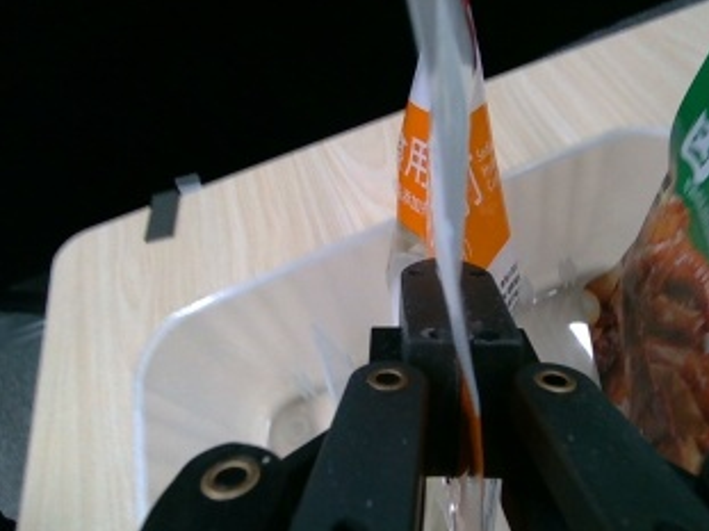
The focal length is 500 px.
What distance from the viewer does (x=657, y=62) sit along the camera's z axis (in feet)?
1.11

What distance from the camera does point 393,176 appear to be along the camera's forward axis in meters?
0.34

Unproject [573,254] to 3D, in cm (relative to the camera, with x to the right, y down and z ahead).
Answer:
(11.7, -0.6, 25.5)

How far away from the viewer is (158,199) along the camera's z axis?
387 millimetres

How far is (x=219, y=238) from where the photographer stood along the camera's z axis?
13.78 inches

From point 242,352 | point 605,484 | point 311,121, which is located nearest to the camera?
point 605,484

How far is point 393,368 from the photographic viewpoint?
0.07 metres

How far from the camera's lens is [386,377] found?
7.4 centimetres

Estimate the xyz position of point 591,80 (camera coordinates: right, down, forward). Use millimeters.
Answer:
(171, -133, 343)

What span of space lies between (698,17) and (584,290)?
0.26 meters

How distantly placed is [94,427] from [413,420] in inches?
11.25

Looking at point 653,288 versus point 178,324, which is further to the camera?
point 178,324

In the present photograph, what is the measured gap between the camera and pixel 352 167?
35.7cm

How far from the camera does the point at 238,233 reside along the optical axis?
34.9 cm

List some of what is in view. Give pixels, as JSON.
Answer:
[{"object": "orange-and-white packet", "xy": [454, 169]}]

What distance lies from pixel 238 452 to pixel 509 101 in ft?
1.15

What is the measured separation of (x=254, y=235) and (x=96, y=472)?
16.5 centimetres

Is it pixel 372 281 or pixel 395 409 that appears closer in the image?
pixel 395 409
